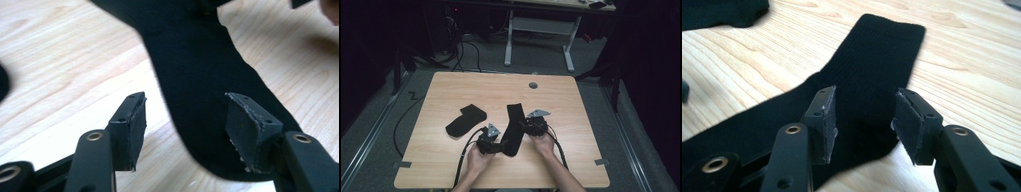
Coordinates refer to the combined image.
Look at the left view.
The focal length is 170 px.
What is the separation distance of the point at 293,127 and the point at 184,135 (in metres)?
0.08

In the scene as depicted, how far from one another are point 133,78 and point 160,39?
50 millimetres

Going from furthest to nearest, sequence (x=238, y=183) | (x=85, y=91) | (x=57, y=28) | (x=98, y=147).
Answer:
(x=57, y=28) > (x=85, y=91) > (x=238, y=183) > (x=98, y=147)

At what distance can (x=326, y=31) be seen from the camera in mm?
190

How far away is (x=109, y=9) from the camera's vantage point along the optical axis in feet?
0.61

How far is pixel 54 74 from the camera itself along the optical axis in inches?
5.46

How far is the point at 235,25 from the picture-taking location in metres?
0.19

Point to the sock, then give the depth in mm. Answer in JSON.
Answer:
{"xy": [200, 80], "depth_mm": 144}

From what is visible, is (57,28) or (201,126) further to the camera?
(57,28)

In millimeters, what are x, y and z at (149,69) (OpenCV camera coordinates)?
(-17, -23, 148)

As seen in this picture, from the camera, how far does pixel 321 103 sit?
0.14m

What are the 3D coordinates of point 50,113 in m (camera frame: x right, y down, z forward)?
(-0.084, 0.013, 0.122)

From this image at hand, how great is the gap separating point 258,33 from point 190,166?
154 mm

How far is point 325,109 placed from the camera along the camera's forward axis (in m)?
0.14

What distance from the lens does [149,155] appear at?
0.11 meters

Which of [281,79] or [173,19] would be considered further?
[173,19]

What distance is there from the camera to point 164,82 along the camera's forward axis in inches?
5.56

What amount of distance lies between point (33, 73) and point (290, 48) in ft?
0.77
